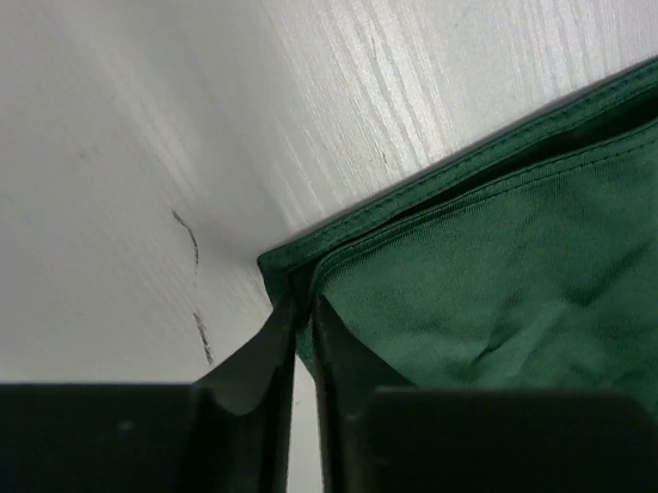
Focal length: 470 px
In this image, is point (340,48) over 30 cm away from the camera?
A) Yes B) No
B) No
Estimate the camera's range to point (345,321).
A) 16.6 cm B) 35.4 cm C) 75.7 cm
A) 16.6 cm
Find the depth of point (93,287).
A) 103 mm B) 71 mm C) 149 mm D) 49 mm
C) 149 mm
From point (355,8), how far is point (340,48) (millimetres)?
10 mm.
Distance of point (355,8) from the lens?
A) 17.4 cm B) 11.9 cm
B) 11.9 cm
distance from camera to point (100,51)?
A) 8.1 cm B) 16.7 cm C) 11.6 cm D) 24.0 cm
C) 11.6 cm
